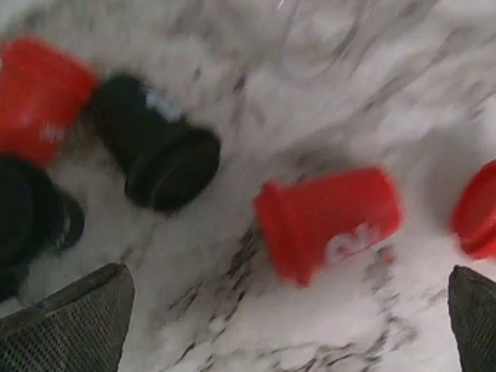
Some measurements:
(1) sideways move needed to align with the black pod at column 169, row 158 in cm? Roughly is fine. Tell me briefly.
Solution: Estimate: 3 cm to the left.
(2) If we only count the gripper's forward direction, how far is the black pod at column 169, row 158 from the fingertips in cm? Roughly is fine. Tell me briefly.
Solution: Estimated 4 cm.
